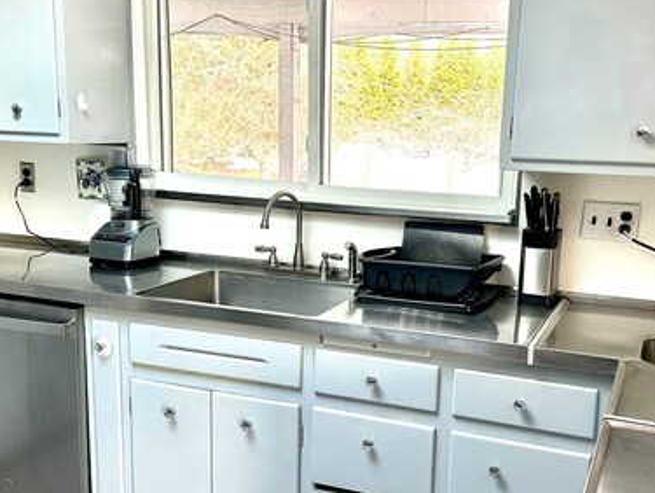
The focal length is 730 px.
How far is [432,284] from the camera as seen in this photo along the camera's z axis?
2077 mm

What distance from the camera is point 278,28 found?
260 centimetres

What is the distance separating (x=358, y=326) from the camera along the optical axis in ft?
6.16

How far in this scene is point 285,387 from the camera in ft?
6.71

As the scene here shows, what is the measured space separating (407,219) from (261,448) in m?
0.85

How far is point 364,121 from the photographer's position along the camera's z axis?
8.25 feet

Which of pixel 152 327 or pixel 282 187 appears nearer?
pixel 152 327

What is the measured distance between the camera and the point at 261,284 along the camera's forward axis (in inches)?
99.7

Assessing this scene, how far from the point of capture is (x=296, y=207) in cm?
254

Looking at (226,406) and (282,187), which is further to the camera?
(282,187)

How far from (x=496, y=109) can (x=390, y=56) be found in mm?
402

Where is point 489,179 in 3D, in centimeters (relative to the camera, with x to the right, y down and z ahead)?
(53, -22, 235)

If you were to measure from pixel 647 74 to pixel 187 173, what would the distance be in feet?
5.60

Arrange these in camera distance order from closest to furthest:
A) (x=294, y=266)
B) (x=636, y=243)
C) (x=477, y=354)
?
(x=477, y=354) < (x=636, y=243) < (x=294, y=266)

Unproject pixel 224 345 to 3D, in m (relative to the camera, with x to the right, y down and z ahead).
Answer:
(-0.29, 0.28, 2.10)

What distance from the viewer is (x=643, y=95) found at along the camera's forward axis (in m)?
1.74

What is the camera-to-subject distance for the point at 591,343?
1747 millimetres

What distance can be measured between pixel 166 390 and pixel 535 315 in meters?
1.11

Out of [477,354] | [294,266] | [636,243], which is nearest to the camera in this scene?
[477,354]

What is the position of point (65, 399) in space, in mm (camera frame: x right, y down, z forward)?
(-812, 478, 2336)

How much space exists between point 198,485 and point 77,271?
32.9 inches

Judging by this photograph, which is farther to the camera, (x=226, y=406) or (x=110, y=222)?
(x=110, y=222)

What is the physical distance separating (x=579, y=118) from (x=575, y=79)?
0.10 m
